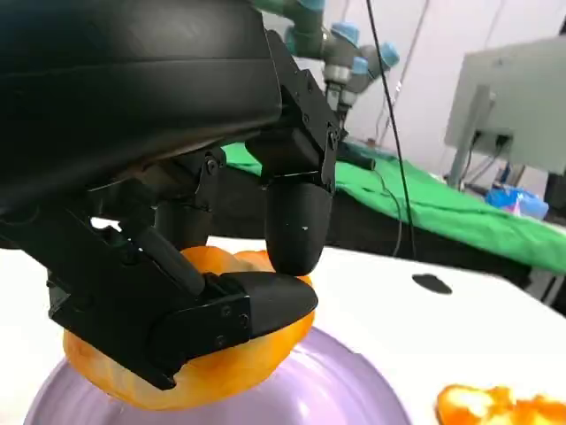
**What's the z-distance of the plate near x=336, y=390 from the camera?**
240 mm

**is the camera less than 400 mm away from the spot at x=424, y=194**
No

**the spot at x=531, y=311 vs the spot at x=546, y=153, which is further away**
The spot at x=546, y=153

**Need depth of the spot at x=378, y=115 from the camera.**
1730 mm

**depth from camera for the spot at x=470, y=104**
1088 mm

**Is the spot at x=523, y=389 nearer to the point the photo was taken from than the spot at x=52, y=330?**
No

